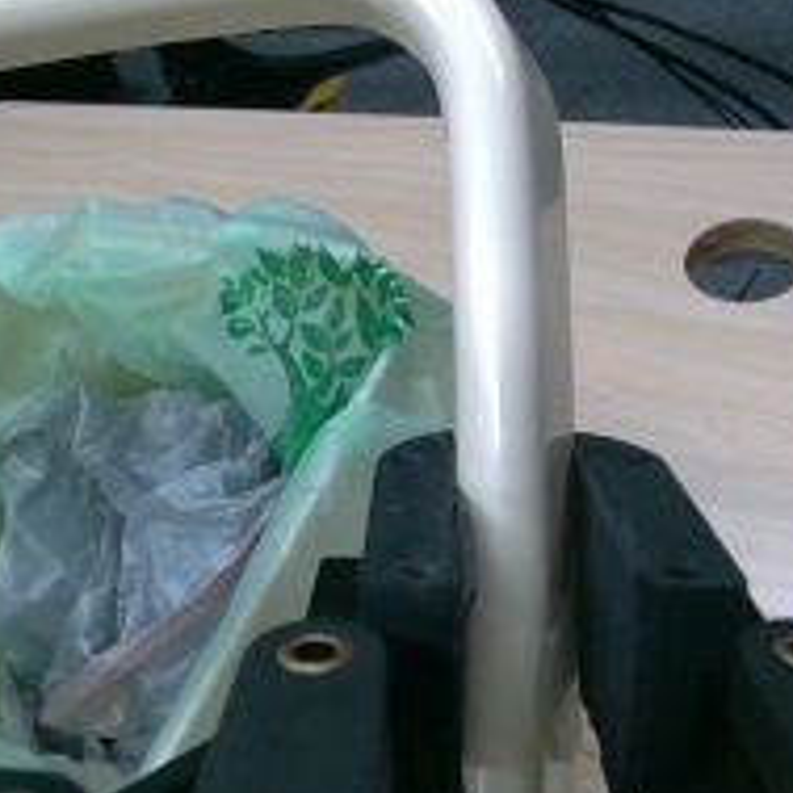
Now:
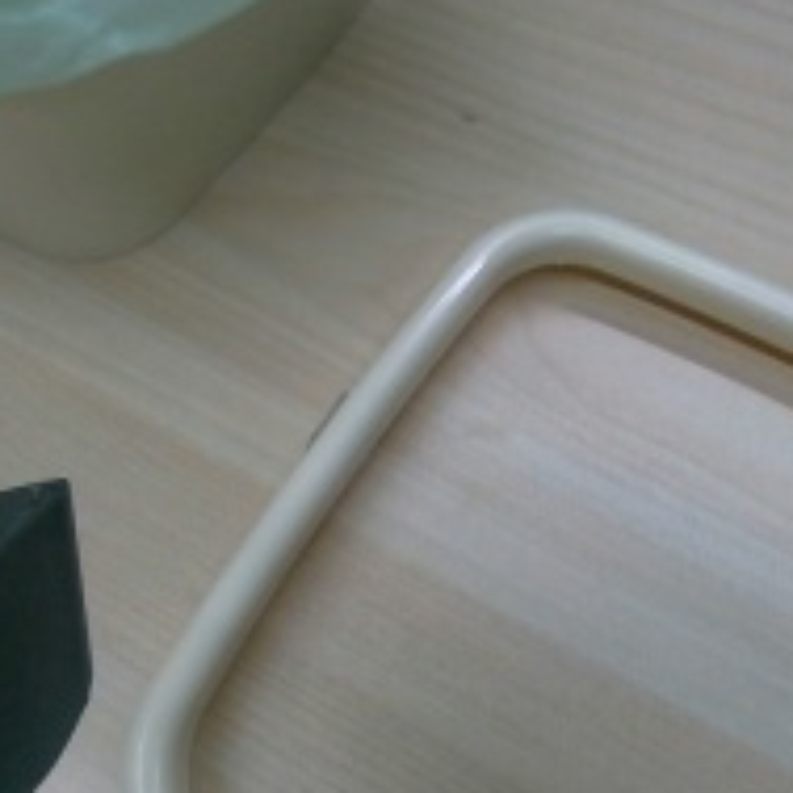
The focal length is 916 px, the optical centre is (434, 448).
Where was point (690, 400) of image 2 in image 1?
out of view
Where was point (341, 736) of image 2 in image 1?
out of view
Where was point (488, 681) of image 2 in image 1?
out of view
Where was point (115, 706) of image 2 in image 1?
out of view
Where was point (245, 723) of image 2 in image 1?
out of view
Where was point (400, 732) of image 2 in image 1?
out of view
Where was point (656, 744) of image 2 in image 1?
out of view
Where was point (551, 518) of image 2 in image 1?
out of view
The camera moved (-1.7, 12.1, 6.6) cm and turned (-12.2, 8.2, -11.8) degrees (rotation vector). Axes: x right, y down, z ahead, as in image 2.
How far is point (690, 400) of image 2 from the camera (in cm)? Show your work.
Match in image 1: out of view, so can't triangulate
Depth by eye ≈ 19.8 cm
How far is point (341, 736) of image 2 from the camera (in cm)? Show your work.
Match in image 1: out of view, so can't triangulate
Depth by eye ≈ 17.0 cm
